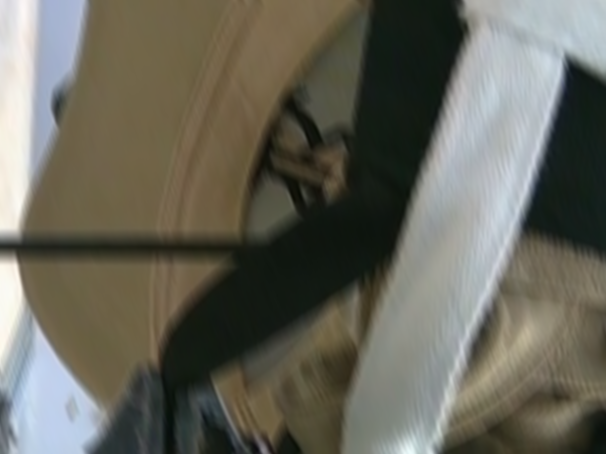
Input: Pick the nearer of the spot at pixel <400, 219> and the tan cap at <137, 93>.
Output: the spot at pixel <400, 219>
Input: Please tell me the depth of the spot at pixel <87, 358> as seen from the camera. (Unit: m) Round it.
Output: roughly 0.24 m
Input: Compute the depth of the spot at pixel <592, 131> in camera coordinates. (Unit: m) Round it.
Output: roughly 0.16 m
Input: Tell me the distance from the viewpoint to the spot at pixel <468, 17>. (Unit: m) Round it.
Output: roughly 0.16 m
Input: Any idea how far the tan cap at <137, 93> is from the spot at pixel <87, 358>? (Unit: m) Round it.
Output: roughly 0.08 m
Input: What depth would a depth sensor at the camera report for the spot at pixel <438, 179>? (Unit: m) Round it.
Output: roughly 0.15 m
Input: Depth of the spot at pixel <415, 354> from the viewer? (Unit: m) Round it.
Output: roughly 0.15 m
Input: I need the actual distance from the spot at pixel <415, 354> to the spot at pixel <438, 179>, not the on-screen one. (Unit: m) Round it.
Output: roughly 0.03 m
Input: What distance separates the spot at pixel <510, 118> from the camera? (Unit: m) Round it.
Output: roughly 0.15 m
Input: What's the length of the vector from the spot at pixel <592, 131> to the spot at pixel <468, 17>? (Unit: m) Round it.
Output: roughly 0.03 m
